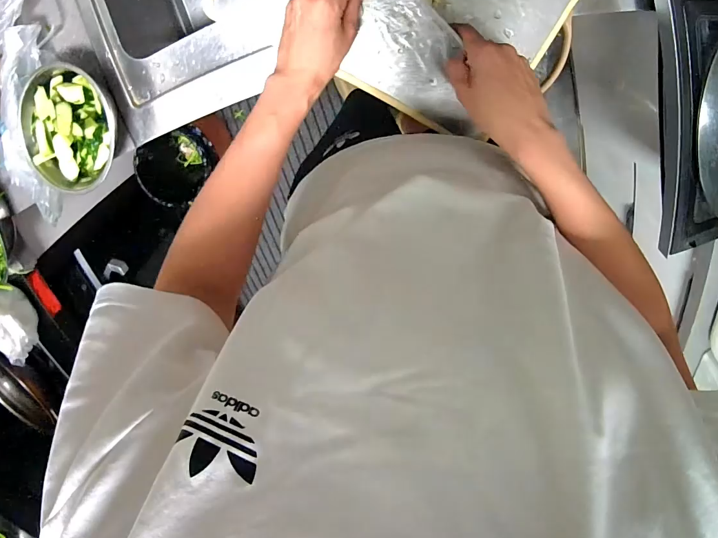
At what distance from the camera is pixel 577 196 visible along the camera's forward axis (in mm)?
283

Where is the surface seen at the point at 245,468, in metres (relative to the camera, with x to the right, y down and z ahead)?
(-0.048, 0.089, 0.154)

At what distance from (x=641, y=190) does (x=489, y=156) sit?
0.877m

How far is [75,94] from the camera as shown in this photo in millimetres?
395

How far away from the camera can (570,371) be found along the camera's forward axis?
17.7 centimetres

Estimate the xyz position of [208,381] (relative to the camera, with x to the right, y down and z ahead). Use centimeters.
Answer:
(-7.7, 5.9, 19.0)

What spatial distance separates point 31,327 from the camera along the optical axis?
0.653 metres

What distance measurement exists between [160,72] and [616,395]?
56.1 cm

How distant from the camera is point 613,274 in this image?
273 mm

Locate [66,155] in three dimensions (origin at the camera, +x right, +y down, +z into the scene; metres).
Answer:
(-0.401, -0.149, 0.421)

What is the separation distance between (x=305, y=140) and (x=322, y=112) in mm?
52

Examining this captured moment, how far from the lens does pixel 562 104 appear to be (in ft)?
3.818

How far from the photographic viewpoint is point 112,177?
0.946m

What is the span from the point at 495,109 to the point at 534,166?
0.057 m

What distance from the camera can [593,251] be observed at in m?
0.279

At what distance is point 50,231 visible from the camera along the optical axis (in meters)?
0.723
